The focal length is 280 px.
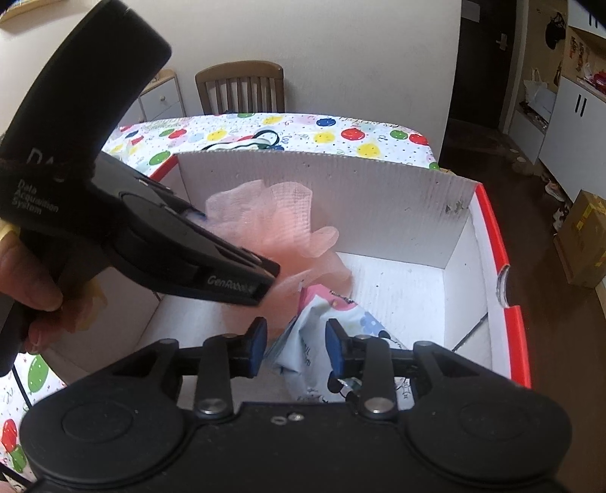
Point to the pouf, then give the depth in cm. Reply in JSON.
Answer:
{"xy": [273, 216], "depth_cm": 20.4}

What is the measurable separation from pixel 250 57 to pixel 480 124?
2.47 meters

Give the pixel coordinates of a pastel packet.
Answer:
(311, 334)

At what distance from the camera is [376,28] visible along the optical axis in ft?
2.68

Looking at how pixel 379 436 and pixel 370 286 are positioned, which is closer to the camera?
pixel 379 436

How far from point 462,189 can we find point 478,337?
11.8 cm

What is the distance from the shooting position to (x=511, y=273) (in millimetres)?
1125

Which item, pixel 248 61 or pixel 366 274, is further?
pixel 248 61

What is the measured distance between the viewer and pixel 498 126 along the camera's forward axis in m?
2.15

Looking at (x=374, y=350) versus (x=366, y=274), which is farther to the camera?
(x=366, y=274)

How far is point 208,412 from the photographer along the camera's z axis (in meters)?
0.05

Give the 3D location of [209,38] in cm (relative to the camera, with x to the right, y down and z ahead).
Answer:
(-39.8, -99.5, 94.2)

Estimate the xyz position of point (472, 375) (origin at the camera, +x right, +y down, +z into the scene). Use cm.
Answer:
(5.2, 3.4, 6.6)

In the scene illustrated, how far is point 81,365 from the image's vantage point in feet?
0.51

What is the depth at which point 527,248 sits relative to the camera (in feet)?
4.01

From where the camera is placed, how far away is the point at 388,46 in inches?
34.09

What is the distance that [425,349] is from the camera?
84mm

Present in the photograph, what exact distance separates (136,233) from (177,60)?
4.761 feet

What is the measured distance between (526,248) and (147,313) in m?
1.76
